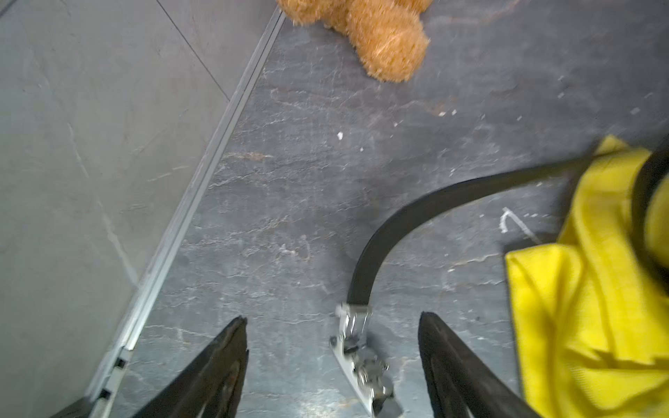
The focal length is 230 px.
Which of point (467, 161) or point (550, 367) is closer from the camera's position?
point (550, 367)

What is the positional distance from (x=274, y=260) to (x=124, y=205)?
0.651ft

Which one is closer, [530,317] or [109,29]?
[530,317]

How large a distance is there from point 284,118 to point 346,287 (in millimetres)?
225

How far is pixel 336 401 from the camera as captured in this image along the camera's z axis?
21.5 cm

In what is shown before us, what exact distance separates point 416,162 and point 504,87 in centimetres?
14.6

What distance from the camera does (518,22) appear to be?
12.52 inches

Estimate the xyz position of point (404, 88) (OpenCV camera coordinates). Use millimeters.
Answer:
(93, -139, 312)

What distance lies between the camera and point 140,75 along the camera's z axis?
270mm

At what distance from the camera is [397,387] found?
21.3 centimetres

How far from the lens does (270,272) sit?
0.862 ft

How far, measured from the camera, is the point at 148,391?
24.3 cm

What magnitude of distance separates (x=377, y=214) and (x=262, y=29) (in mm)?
397

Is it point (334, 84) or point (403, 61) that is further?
point (334, 84)

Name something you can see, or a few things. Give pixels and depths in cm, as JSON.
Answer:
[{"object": "floor", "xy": [307, 181], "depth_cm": 29.2}]

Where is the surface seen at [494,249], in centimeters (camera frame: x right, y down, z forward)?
(16.2, 4.7, 23.6)

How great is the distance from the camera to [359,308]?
0.709 feet

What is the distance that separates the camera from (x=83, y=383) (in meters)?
0.28
